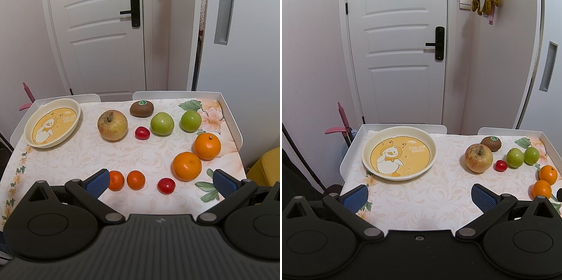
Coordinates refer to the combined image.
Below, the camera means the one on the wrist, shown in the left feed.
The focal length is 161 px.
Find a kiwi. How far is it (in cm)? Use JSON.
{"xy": [141, 108], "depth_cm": 41.8}
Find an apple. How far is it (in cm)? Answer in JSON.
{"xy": [112, 124], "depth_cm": 34.2}
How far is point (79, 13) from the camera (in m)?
0.86
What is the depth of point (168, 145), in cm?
37.5
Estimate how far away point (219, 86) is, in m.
0.53
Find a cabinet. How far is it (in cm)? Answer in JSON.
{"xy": [265, 53], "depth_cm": 42.5}
